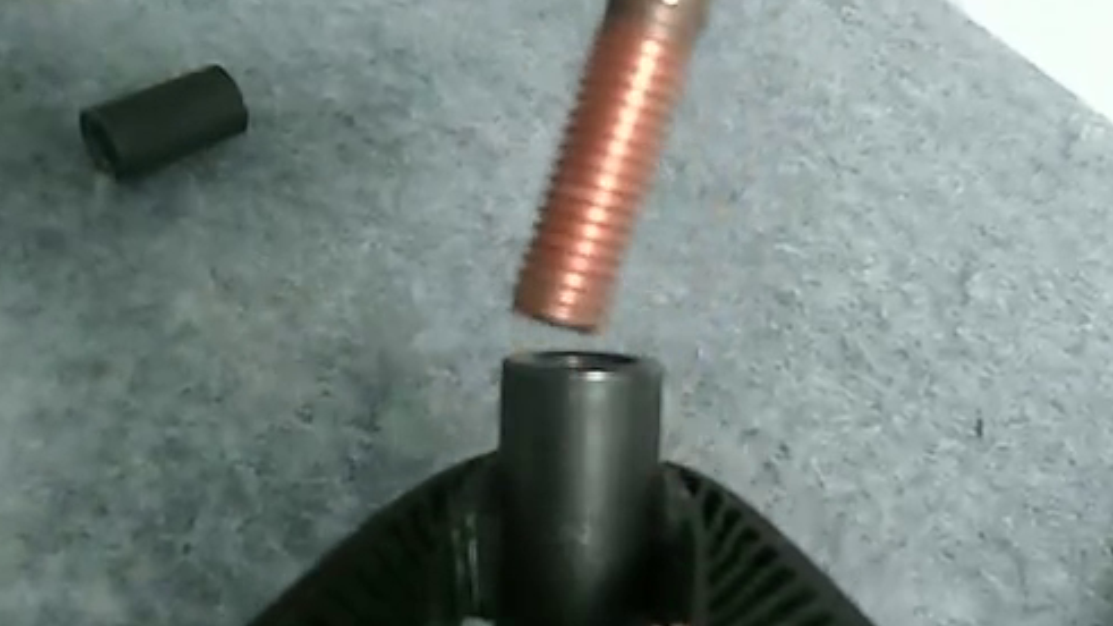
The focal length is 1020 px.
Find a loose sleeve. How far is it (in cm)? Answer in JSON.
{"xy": [162, 123], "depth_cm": 23.3}
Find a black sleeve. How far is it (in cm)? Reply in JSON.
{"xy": [576, 509], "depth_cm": 11.2}
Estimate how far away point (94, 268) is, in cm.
21.9
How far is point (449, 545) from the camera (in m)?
0.110
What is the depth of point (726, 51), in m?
0.359
